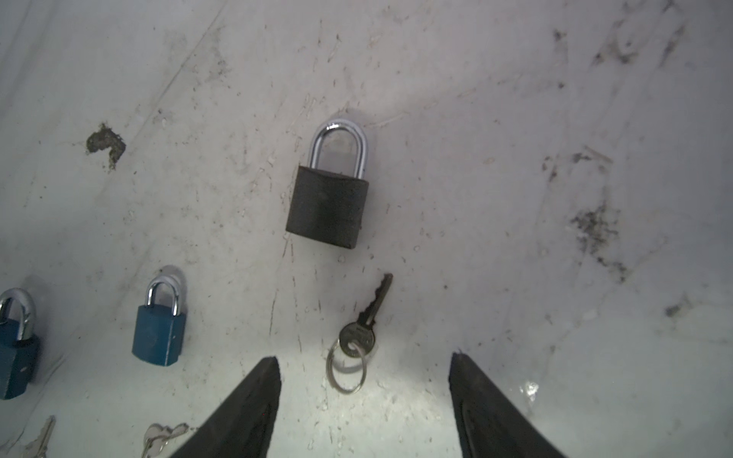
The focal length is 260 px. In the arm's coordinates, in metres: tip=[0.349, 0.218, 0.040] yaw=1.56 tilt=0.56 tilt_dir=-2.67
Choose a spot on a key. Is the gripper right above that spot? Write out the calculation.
Key: at (357, 333)
Spot straight below the gripper: (373, 342)
Error right in the picture ≈ -0.007 m
Error up in the picture ≈ 0.003 m
Picture right, in the arm's axes = (cos(yaw), sin(yaw)) = (cos(1.56), sin(1.56)) = (0.011, 1.000)
Picture up, in the arm's axes = (-sin(yaw), cos(yaw)) = (-1.000, 0.011)
Move = error right × picture right + error up × picture up = -0.007 × (0.011, 1.000) + 0.003 × (-1.000, 0.011) = (-0.003, -0.007) m
Target = tip + move = (0.349, 0.218) + (-0.003, -0.007) = (0.346, 0.211) m
Distance to move = √((-0.003)² + (-0.007)²) = 0.008 m
Lined up (within 0.02 m)? 0.008 < 0.02, so yes
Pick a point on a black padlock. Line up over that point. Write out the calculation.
Black padlock: at (329, 196)
Spot straight below the gripper: (373, 342)
Error right in the picture ≈ -0.015 m
Error up in the picture ≈ 0.061 m
Picture right, in the arm's axes = (cos(yaw), sin(yaw)) = (cos(1.56), sin(1.56)) = (0.011, 1.000)
Picture up, in the arm's axes = (-sin(yaw), cos(yaw)) = (-1.000, 0.011)
Move = error right × picture right + error up × picture up = -0.015 × (0.011, 1.000) + 0.061 × (-1.000, 0.011) = (-0.061, -0.014) m
Target = tip + move = (0.349, 0.218) + (-0.061, -0.014) = (0.288, 0.204) m
Distance to move = √((-0.061)² + (-0.014)²) = 0.063 m
Lined up already (within 0.02 m)? 0.063 ≥ 0.02, so no
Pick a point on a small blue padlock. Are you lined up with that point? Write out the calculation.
Small blue padlock: at (161, 321)
Spot straight below the gripper: (373, 342)
Error right in the picture ≈ -0.109 m
Error up in the picture ≈ 0.003 m
Picture right, in the arm's axes = (cos(yaw), sin(yaw)) = (cos(1.56), sin(1.56)) = (0.011, 1.000)
Picture up, in the arm's axes = (-sin(yaw), cos(yaw)) = (-1.000, 0.011)
Move = error right × picture right + error up × picture up = -0.109 × (0.011, 1.000) + 0.003 × (-1.000, 0.011) = (-0.004, -0.109) m
Target = tip + move = (0.349, 0.218) + (-0.004, -0.109) = (0.345, 0.109) m
Distance to move = √((-0.004)² + (-0.109)²) = 0.109 m
Lined up (within 0.02 m)? 0.109 ≥ 0.02, so no
